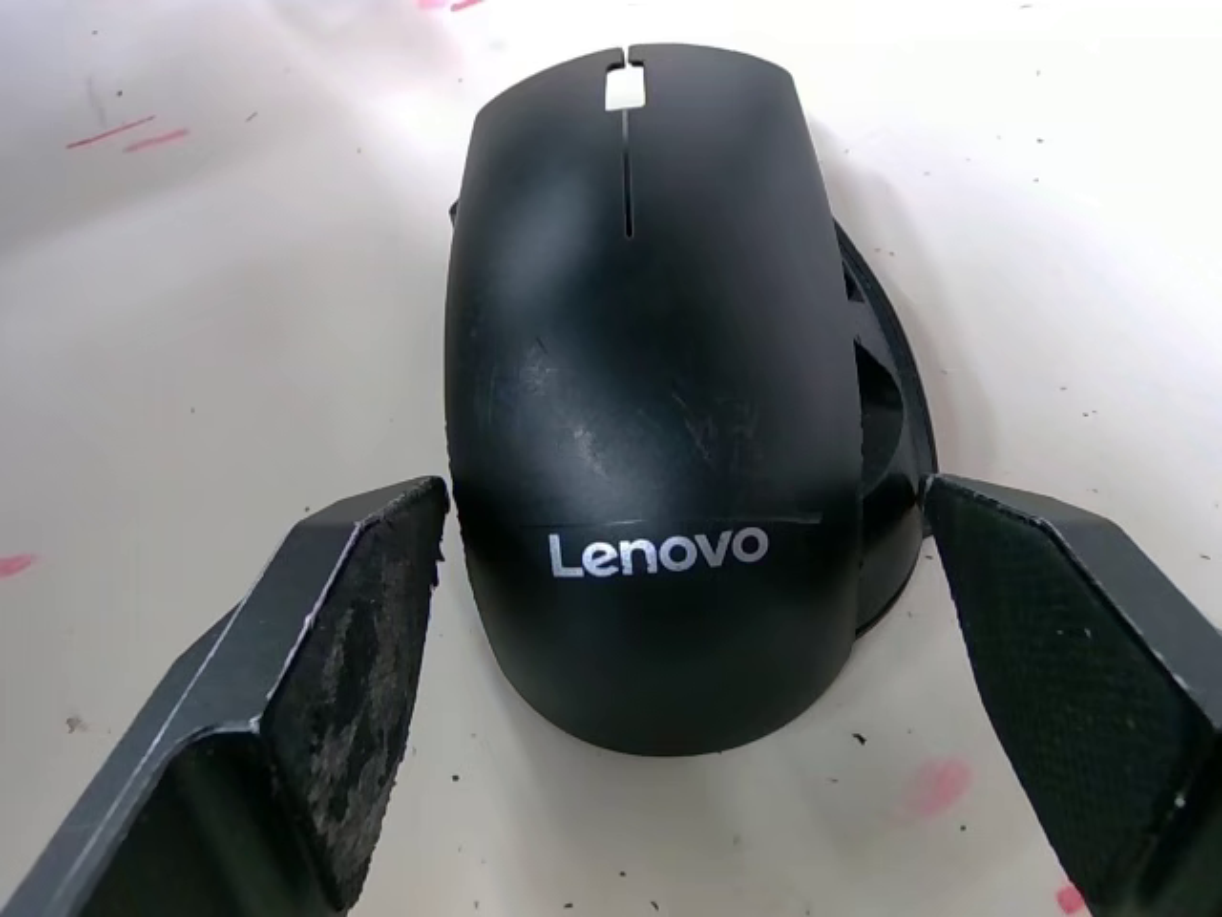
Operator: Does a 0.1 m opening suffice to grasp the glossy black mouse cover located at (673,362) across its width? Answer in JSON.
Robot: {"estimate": true}
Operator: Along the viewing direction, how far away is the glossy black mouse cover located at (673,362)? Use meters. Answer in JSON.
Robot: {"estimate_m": 0.096}
